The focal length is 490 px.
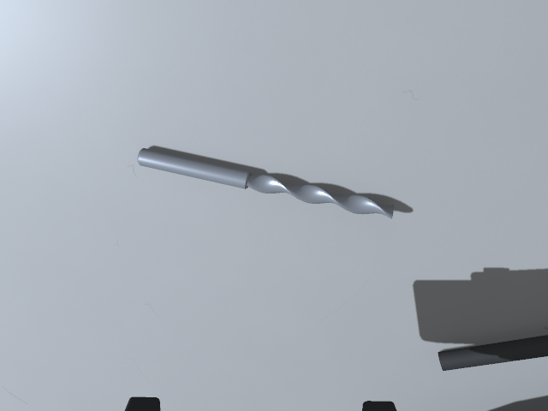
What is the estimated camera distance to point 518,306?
0.16 metres

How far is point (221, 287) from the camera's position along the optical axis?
17.6 cm

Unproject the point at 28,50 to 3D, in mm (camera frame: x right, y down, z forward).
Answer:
(-76, -48, 149)

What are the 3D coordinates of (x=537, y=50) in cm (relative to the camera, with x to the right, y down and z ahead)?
(6.5, -3.8, 12.4)

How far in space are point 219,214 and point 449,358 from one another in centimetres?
8.9

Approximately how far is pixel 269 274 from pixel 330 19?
8.4 cm

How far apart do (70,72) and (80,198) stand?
44 millimetres

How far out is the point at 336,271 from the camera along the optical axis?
0.538 ft

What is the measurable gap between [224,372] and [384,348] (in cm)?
6.4

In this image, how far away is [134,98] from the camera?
0.15 m

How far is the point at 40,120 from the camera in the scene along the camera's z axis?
6.28 inches

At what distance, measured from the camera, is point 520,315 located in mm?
159

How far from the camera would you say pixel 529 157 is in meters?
0.14

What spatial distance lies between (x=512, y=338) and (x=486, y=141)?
6.9 cm

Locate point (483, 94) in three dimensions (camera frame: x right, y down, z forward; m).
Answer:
(0.054, -0.029, 0.131)

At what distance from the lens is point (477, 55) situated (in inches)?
5.01

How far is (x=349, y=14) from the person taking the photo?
12.8cm
